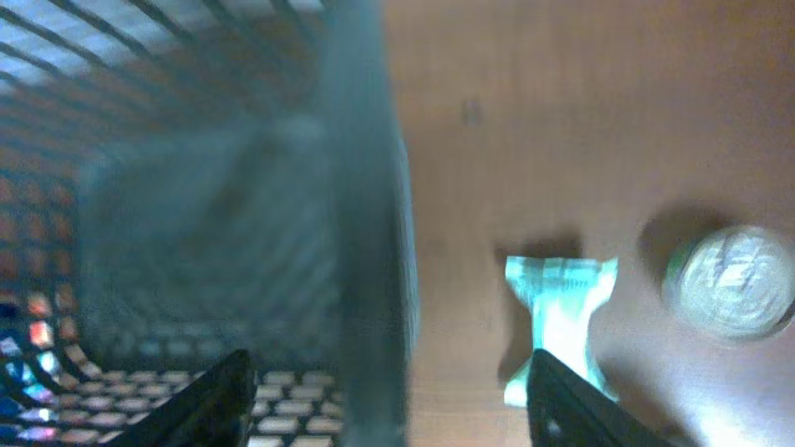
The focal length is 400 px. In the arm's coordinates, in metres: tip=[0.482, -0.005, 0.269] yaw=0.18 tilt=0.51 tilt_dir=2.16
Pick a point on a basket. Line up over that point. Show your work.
Basket: pixel (208, 240)
Spot straight below the gripper: (463, 272)
Error right in the picture: about -0.233 m
Error up in the picture: about 0.028 m
Picture right, in the arm's axes = (cos(yaw), sin(yaw)) = (cos(0.18), sin(0.18)) = (0.984, 0.179)
Picture up, in the arm's axes = (-sin(yaw), cos(yaw)) = (-0.179, 0.984)
Move = error right * picture right + error up * picture up = -0.233 * (0.984, 0.179) + 0.028 * (-0.179, 0.984) = (-0.234, -0.014) m
New position = tip + move = (0.482, -0.005) + (-0.234, -0.014) = (0.248, -0.019) m
Length of the move = sqrt((-0.234)^2 + (-0.014)^2) = 0.234 m
Lined up to begin with (within 0.02 m)? 0.234 >= 0.02, so no
